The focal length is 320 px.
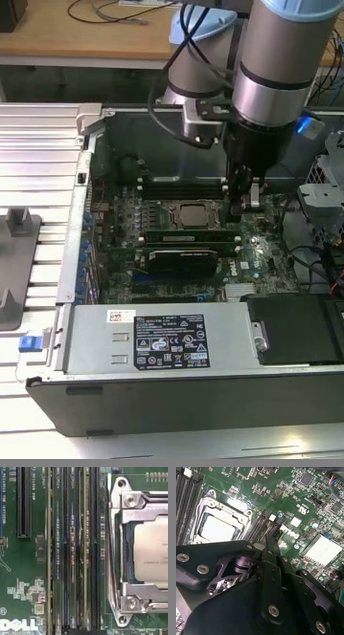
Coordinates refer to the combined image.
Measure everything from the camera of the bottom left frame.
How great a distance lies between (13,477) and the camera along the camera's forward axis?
8.48 inches

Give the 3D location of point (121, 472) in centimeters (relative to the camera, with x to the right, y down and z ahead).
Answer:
(2.6, -5.4, 22.0)

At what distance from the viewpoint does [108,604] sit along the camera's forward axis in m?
0.23

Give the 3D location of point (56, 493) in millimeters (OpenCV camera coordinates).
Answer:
(-19, -40, 217)

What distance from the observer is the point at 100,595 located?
224 mm

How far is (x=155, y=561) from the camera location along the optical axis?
219 mm

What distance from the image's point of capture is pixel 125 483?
0.719 ft

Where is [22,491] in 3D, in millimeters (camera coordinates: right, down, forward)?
(-42, -40, 211)

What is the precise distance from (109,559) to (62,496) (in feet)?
0.18

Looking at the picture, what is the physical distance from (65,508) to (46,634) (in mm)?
88

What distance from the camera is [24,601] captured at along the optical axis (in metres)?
0.22

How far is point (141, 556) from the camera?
0.716ft

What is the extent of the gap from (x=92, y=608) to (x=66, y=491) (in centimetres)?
8.2

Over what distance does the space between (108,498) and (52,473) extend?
42mm

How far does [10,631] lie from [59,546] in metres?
0.07

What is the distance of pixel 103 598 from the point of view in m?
0.23

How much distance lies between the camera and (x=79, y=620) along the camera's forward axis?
0.22 metres
